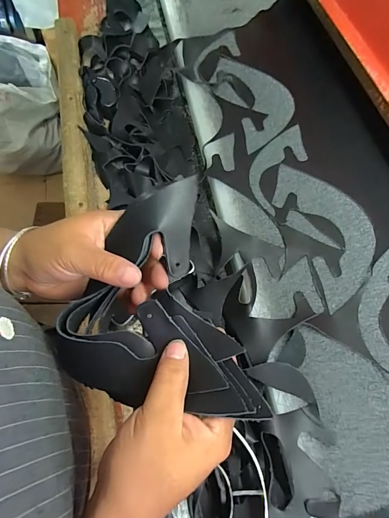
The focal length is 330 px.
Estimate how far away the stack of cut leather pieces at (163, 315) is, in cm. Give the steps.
Edges: (187, 177), (264, 419)
Real size ≈ 19.7 cm
Size in the image = √((264 - 187)² + (419 - 177)²) = 254 px
Depth = focal length · real size / size in the image = 330 · 19.7 / 254 = 25.6 cm
